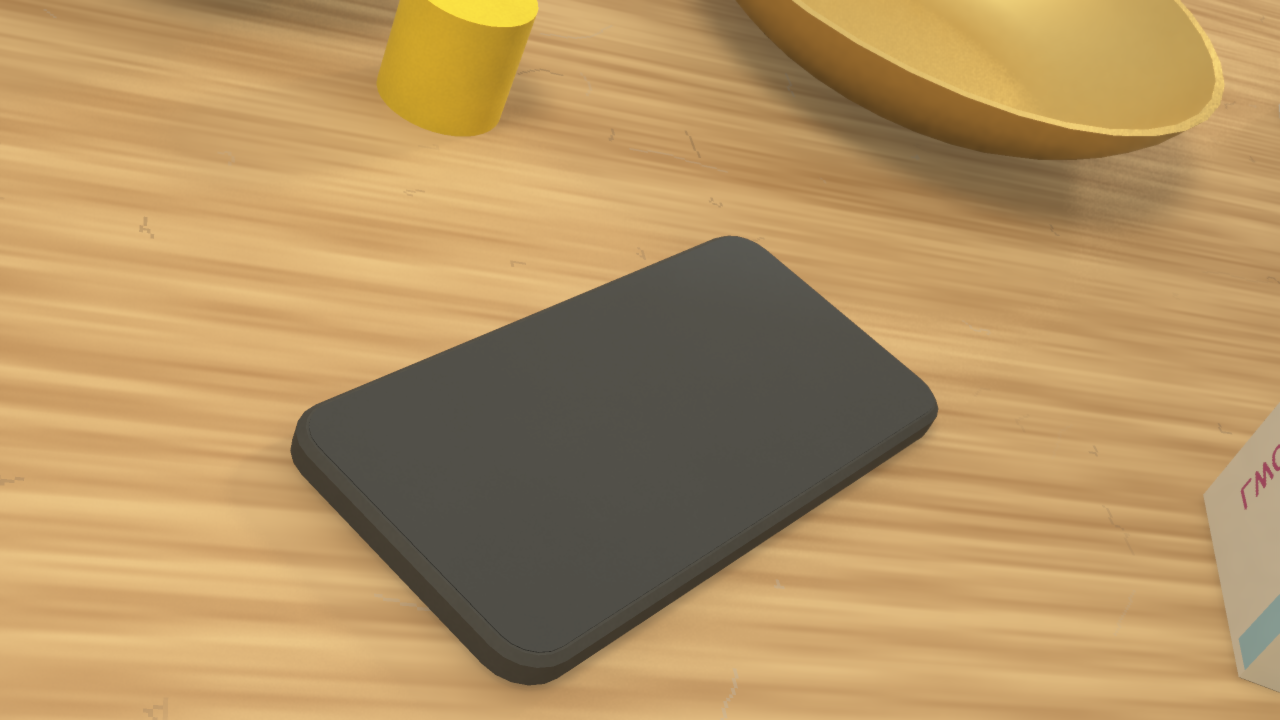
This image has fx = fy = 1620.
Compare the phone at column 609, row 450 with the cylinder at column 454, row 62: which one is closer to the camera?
The phone.

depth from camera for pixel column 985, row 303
425 millimeters.

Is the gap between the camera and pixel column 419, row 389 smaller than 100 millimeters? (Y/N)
N.

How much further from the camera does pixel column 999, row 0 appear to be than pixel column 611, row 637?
265 millimeters.

